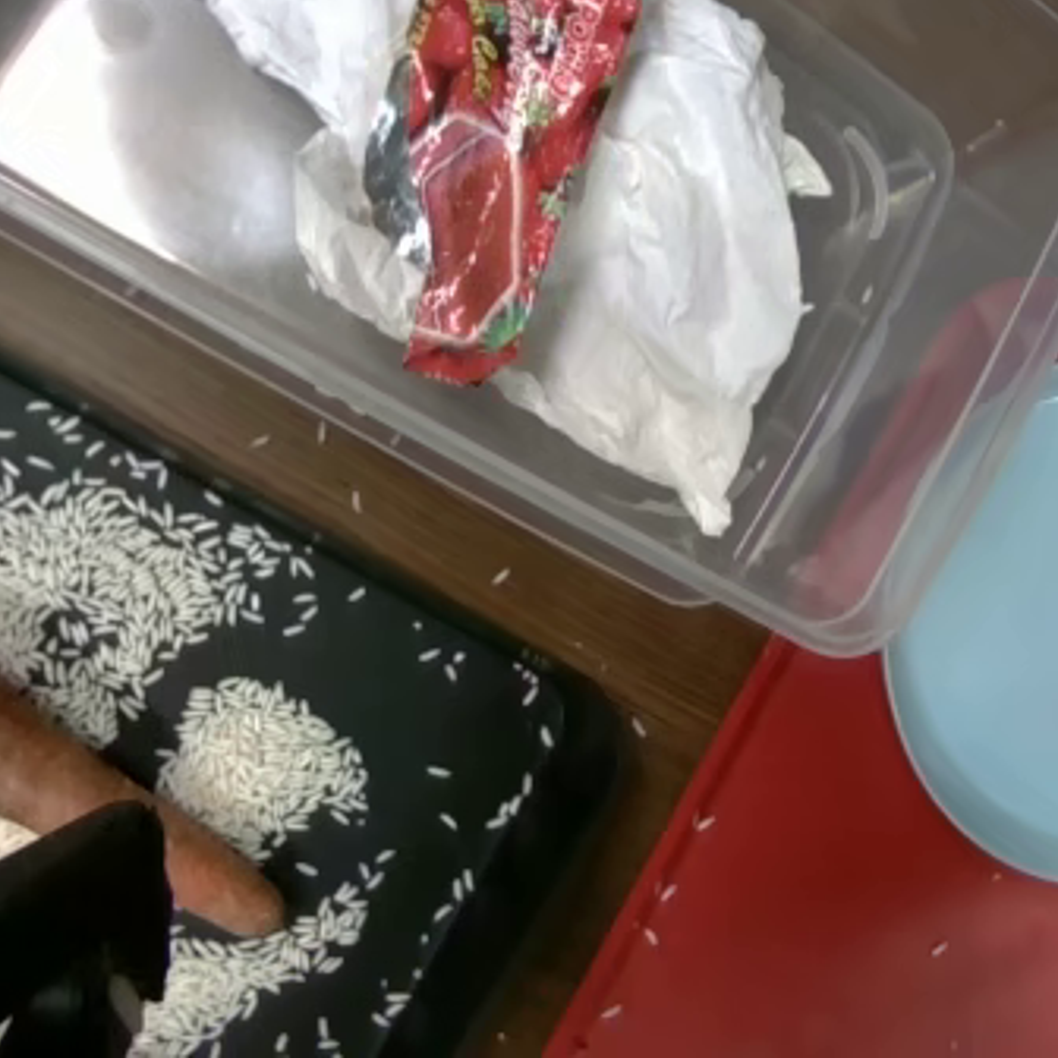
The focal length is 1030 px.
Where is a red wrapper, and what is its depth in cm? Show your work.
Pixel: (530, 1)
Endpoints: (385, 99), (577, 168)
Size in the image = √((577 − 385)² + (168 − 99)²) = 204 px
Real size ≈ 5.5 cm
Depth = focal length × real size / size in the image = 1030 × 5.5 / 204 = 27.8 cm
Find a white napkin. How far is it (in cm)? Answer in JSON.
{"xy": [672, 307], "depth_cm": 30.4}
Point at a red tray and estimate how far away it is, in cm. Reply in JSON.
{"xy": [826, 933], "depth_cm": 34.7}
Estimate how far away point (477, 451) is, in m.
0.29
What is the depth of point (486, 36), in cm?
27.6
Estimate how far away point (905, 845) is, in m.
0.35
